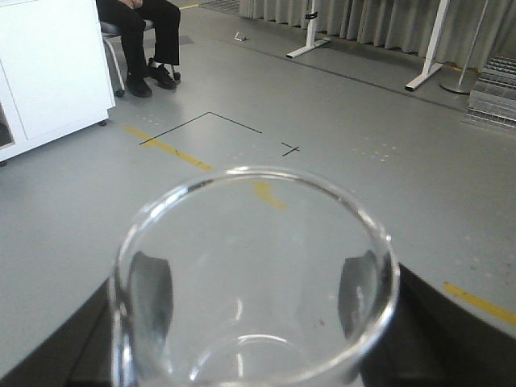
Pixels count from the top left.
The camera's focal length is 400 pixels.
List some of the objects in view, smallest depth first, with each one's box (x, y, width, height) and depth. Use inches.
1. white cabinet: [0, 0, 114, 160]; 78.7 in
2. metal step: [462, 108, 54, 27]; 101.6 in
3. metal step: [469, 73, 47, 36]; 102.9 in
4. metal step: [483, 56, 33, 24]; 110.8 in
5. round base pole stand: [439, 0, 50, 94]; 117.4 in
6. round base pole stand: [439, 70, 38, 24]; 119.2 in
7. white metal stand: [406, 0, 44, 91]; 120.7 in
8. white metal stand: [286, 0, 45, 58]; 141.8 in

